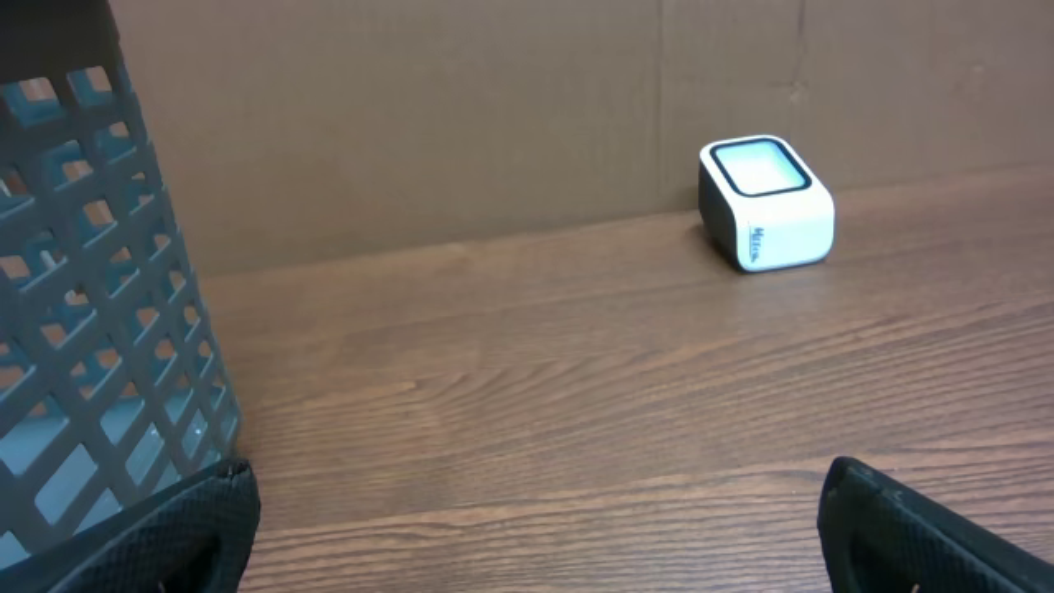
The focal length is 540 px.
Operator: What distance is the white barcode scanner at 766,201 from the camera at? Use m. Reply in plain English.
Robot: It's 0.467 m away.
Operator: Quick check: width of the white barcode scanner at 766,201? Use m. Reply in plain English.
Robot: Around 0.115 m, I'd say.
